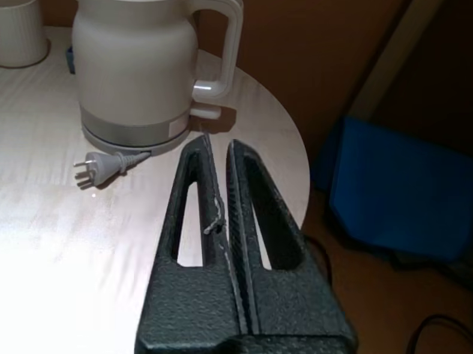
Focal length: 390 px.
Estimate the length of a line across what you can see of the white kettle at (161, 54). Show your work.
True size ~ 16.7 cm
Edge pixels: (74, 59), (237, 50)
Apparent size = sqrt((237 - 74)**2 + (59 - 50)**2) = 163 px
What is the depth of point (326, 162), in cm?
81.6
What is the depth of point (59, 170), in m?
0.417
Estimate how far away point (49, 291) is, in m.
0.323
